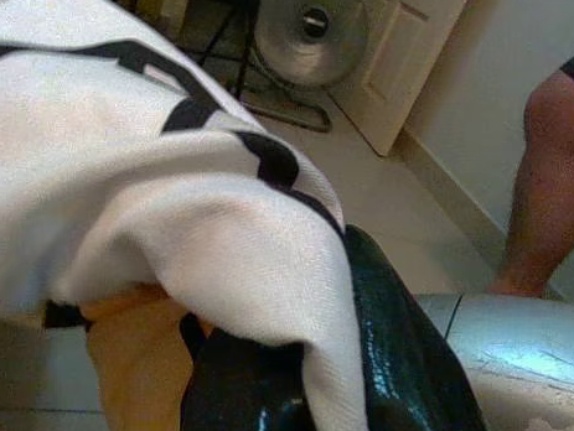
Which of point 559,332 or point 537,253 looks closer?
point 559,332

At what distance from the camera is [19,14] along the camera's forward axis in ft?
0.334

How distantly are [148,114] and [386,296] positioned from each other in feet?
0.144

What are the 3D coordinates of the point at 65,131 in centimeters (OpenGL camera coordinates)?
(-3.5, 1.3, -7.7)

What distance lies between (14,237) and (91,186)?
0.018m

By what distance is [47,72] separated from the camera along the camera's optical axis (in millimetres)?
86

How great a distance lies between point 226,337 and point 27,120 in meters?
0.047

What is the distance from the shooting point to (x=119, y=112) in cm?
7.7

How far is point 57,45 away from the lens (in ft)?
0.311

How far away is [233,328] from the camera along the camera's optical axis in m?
0.061

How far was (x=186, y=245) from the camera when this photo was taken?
6.1cm

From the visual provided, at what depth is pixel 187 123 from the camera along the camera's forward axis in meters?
0.076

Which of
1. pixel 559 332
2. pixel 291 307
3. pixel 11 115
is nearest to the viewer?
pixel 291 307

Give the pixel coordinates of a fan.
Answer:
[313, 24]

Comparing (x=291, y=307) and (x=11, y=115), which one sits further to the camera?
(x=11, y=115)

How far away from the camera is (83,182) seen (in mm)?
67

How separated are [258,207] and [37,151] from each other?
3.9 centimetres

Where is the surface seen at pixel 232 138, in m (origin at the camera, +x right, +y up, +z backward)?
(-0.008, 0.011, -0.071)
